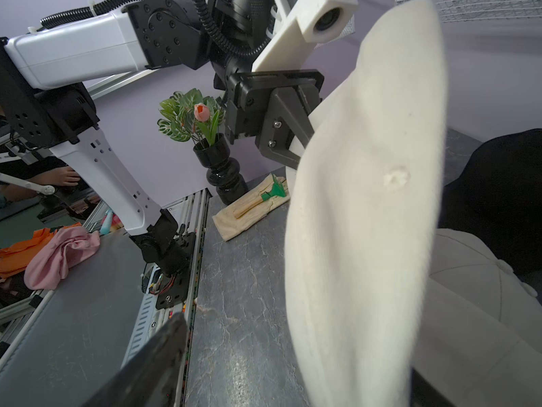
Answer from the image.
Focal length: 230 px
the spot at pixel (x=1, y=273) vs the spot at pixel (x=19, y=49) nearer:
spot at pixel (x=19, y=49)
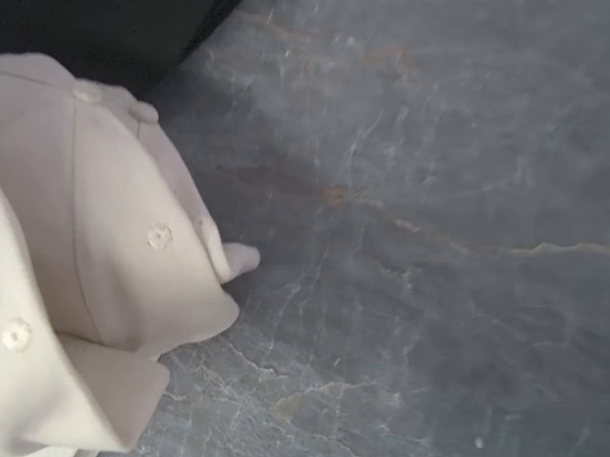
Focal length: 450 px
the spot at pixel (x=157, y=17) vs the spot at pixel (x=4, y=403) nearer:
spot at pixel (x=4, y=403)
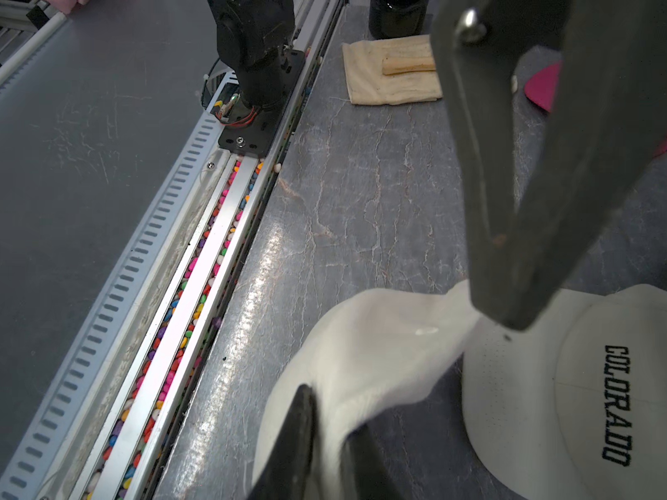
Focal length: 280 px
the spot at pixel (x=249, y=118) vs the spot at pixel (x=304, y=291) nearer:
spot at pixel (x=304, y=291)
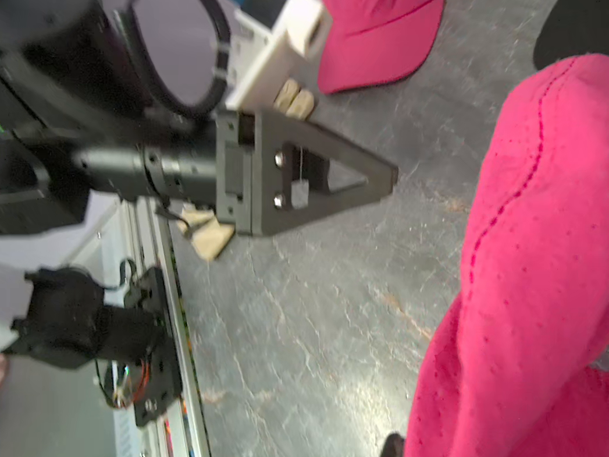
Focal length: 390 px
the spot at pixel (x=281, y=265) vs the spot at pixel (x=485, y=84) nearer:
spot at pixel (x=485, y=84)
